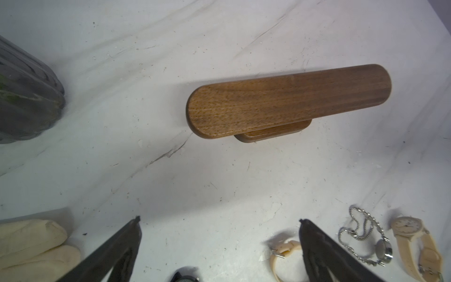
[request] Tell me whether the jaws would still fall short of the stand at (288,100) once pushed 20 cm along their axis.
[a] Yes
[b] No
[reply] b
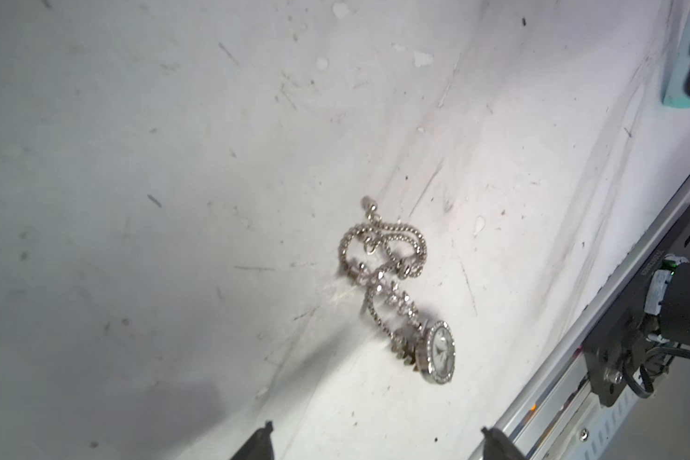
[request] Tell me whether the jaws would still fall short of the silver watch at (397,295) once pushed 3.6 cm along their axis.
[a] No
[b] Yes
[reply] b
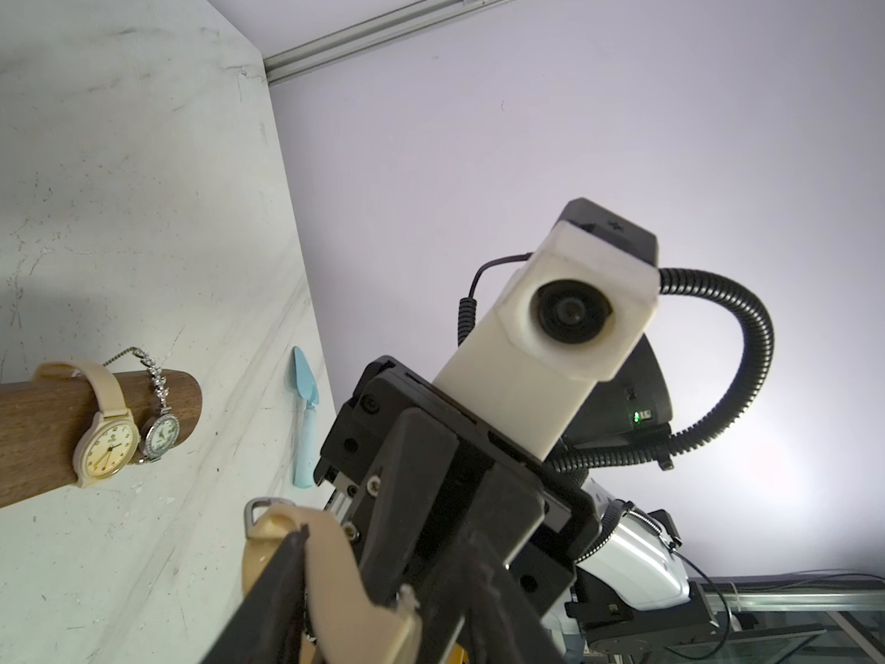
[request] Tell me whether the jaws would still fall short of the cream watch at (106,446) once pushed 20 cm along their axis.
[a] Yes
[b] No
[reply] b
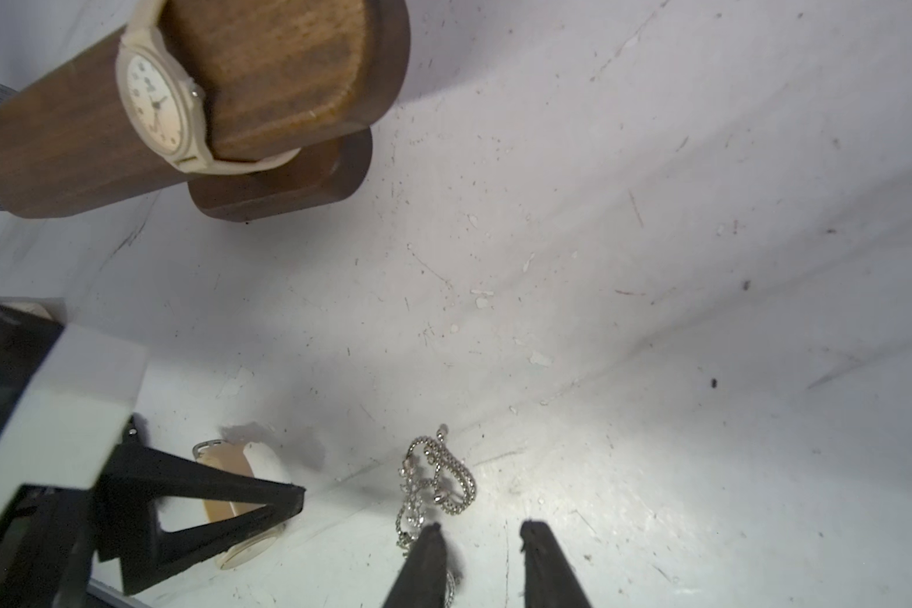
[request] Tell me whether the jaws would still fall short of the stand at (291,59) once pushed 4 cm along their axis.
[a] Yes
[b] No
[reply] a
